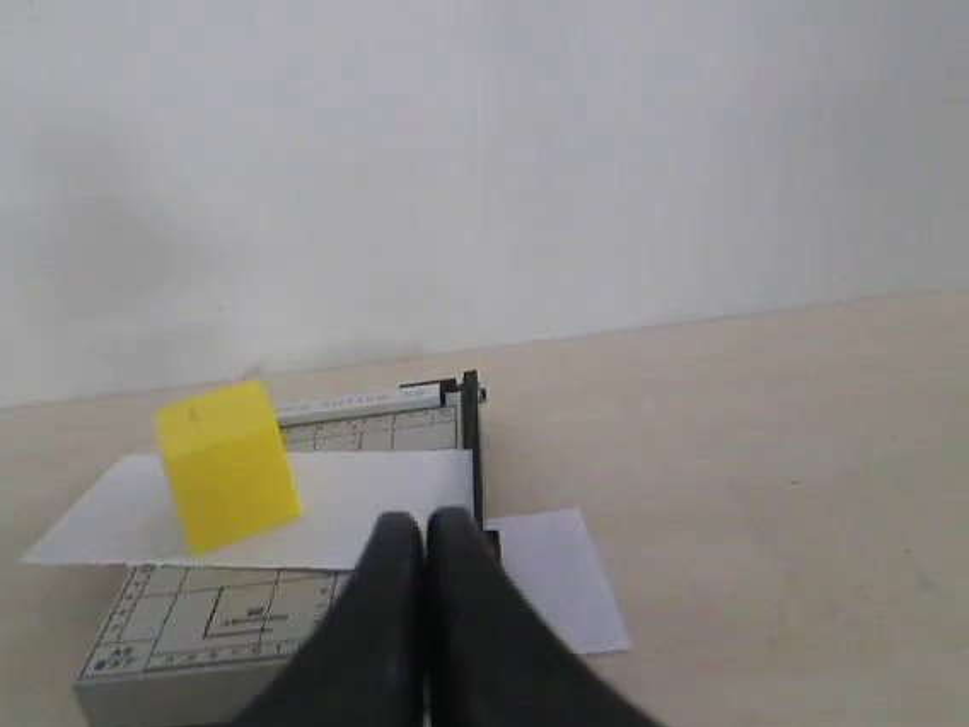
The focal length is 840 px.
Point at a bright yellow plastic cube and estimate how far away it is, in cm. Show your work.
Pixel: (220, 441)
Edges: (206, 392), (247, 537)
Apparent span = √((247 − 206)² + (537 − 392)²) = 151 px
Real span ≈ 8.4 cm
Distance from the camera = focal length × real span ÷ apparent span = 840 × 8.4 ÷ 151 = 46.7 cm
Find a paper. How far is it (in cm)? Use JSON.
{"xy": [125, 521], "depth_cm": 48.7}
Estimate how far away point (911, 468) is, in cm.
46.6
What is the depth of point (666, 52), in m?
0.58
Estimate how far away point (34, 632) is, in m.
0.47
